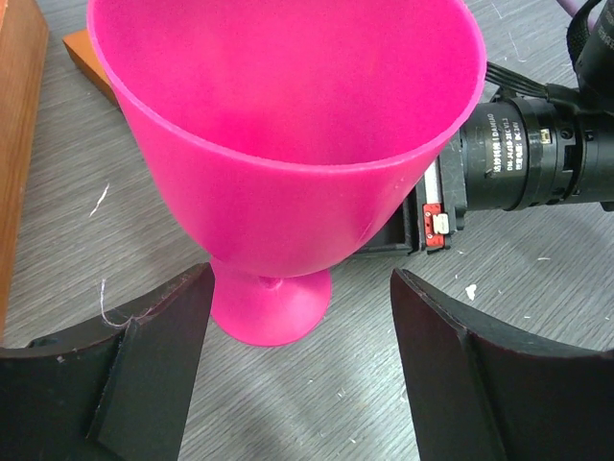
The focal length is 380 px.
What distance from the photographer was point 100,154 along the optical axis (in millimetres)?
249

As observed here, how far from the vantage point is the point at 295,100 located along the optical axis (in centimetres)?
14.7

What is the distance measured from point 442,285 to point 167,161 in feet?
0.661

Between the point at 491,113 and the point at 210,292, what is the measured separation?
154 millimetres

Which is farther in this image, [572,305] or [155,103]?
[572,305]

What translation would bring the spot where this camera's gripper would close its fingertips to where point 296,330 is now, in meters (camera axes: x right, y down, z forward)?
(-0.003, 0.038, 0.058)

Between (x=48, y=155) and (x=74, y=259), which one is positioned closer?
(x=74, y=259)

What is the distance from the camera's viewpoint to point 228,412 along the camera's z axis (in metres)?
0.187

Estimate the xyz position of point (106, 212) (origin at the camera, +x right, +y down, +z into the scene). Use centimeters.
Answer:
(-12.3, -1.2, 23.0)

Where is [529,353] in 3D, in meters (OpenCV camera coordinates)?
(0.038, 0.021, 0.064)

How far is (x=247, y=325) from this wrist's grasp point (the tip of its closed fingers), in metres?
0.071

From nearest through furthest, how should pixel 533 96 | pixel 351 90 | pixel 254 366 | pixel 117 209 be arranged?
pixel 351 90
pixel 533 96
pixel 254 366
pixel 117 209

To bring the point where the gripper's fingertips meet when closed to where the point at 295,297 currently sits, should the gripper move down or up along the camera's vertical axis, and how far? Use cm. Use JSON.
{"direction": "down", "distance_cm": 2.0}

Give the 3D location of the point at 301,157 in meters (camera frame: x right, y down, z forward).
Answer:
(-0.002, -0.032, 0.161)

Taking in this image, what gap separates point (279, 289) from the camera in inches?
8.26

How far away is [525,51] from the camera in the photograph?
377mm

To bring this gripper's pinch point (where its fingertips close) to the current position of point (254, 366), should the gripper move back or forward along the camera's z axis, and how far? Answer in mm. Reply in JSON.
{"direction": "forward", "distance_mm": 50}

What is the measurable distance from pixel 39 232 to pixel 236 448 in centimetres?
16.5

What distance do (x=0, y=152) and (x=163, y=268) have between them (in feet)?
0.362

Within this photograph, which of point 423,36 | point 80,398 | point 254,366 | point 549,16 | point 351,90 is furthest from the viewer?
point 549,16

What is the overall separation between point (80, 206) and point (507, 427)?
0.803 feet

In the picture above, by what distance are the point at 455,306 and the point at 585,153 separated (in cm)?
12.5

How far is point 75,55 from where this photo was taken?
0.265 meters

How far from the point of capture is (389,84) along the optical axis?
0.400ft

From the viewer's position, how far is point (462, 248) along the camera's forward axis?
254 millimetres

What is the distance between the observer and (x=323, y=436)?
18.8 cm

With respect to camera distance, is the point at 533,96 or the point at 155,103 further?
the point at 533,96
